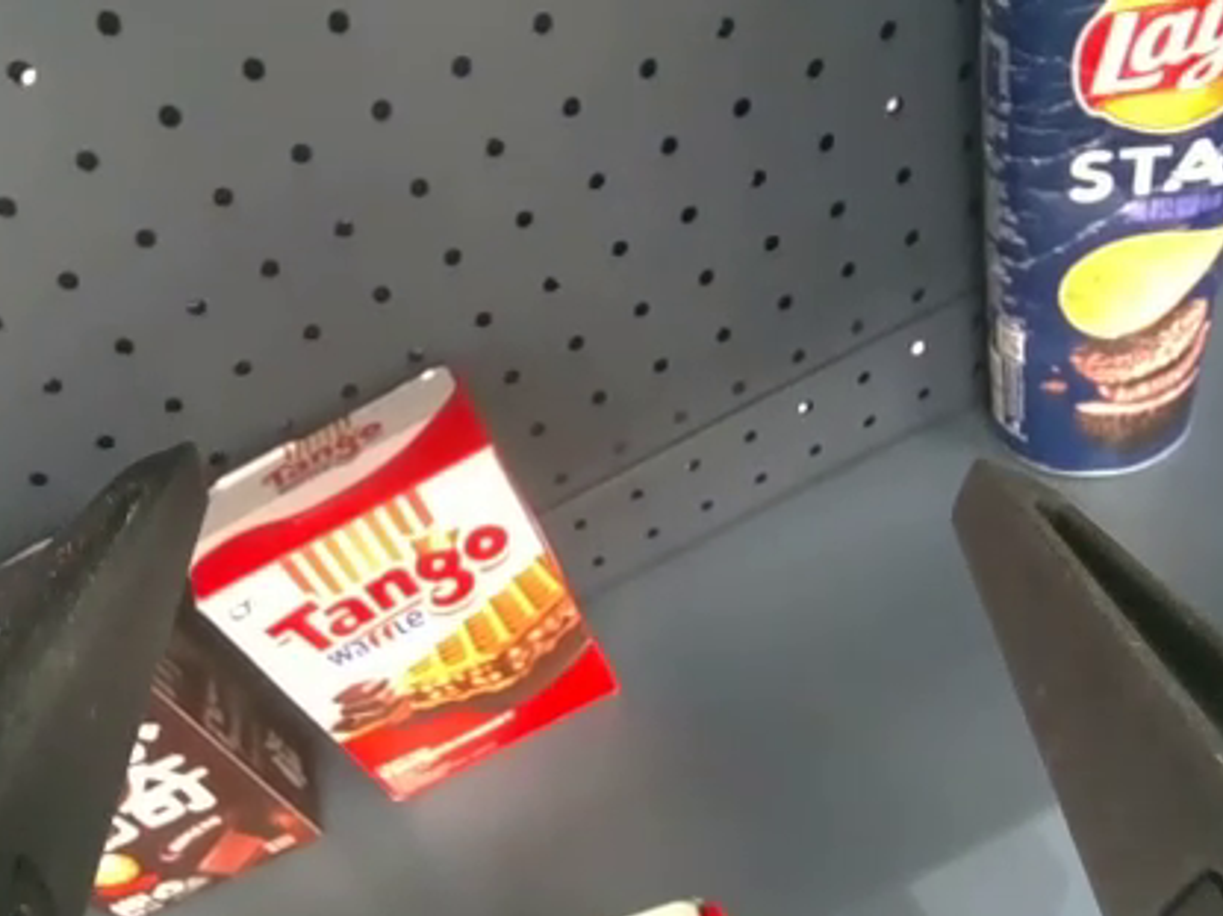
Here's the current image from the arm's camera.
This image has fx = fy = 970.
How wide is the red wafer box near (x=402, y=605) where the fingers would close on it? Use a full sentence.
The real width of the red wafer box near (x=402, y=605) is roughly 9.9 cm.
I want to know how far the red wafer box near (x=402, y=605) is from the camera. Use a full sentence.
Seen from the camera, the red wafer box near (x=402, y=605) lies at a depth of 30.7 cm.
